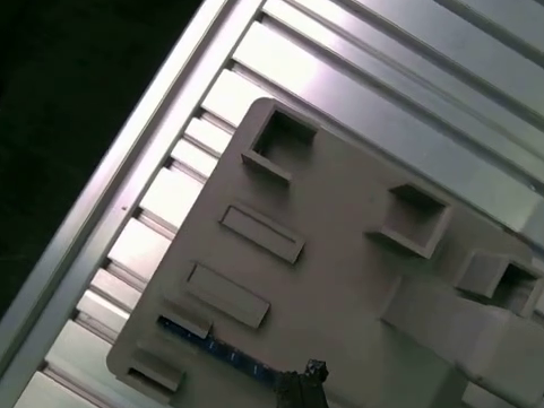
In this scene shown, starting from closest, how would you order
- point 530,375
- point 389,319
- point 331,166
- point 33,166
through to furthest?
point 530,375
point 389,319
point 331,166
point 33,166

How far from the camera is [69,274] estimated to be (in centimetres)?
29.6

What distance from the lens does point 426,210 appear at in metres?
0.29

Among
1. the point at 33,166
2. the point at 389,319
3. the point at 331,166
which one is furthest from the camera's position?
the point at 33,166

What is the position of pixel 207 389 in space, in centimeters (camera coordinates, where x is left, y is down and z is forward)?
(4.2, 12.0, 28.8)

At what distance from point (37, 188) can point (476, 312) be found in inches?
44.27

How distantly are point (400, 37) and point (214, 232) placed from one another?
18.6 centimetres

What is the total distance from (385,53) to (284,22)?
0.07m

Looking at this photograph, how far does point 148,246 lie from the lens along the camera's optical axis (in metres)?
0.30

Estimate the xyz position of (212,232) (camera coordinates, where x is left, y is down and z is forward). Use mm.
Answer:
(39, 18, 292)

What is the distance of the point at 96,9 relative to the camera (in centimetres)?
110.7

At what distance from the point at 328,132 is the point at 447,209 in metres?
0.09

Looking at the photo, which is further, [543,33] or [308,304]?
[543,33]

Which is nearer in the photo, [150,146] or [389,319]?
[389,319]

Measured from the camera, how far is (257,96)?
0.31m

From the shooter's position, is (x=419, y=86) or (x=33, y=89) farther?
(x=33, y=89)

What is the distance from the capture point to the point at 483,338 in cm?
16.1

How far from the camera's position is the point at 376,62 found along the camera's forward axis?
311mm

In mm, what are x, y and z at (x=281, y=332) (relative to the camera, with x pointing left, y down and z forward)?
(-6, 84, 291)

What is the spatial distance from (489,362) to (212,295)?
6.64 inches

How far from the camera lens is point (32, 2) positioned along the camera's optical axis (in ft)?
3.64

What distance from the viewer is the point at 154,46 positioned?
1.10 metres

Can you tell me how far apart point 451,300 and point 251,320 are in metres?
0.12
